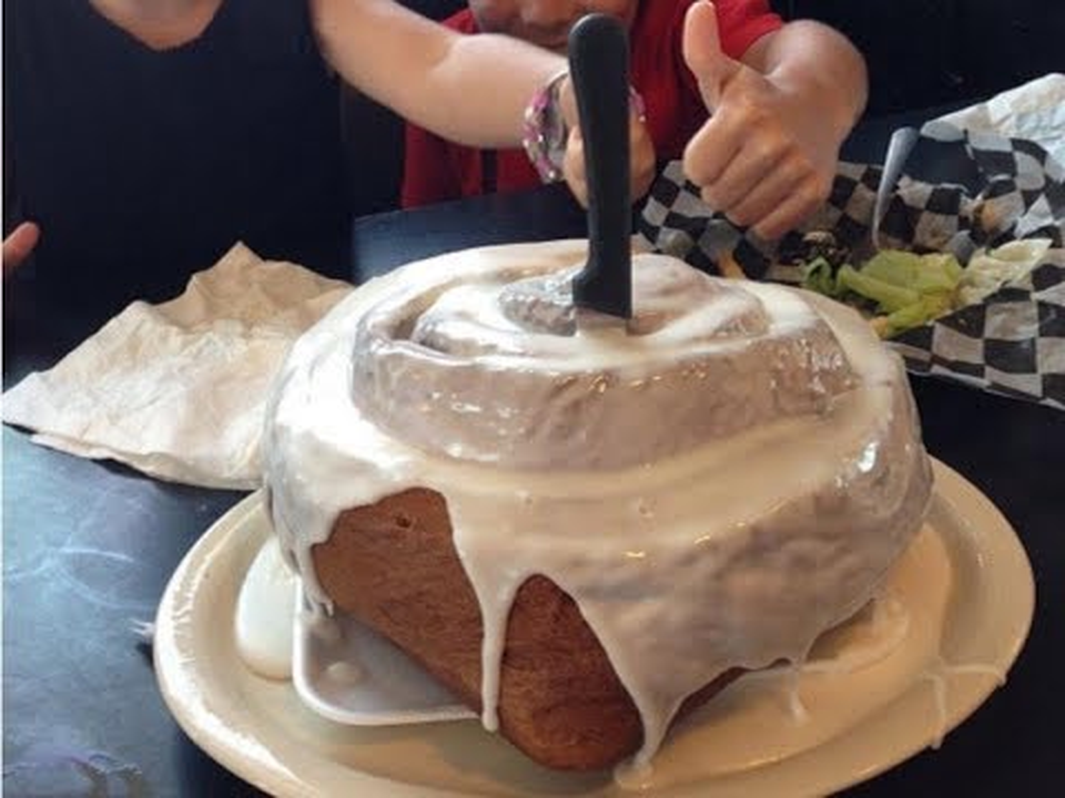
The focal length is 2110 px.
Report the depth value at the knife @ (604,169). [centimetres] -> approx. 76.0 centimetres
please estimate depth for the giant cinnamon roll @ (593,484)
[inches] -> approx. 28.9 inches
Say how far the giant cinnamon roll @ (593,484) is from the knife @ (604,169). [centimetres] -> approx. 11.5 centimetres
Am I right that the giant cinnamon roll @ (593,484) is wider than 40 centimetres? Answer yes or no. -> no
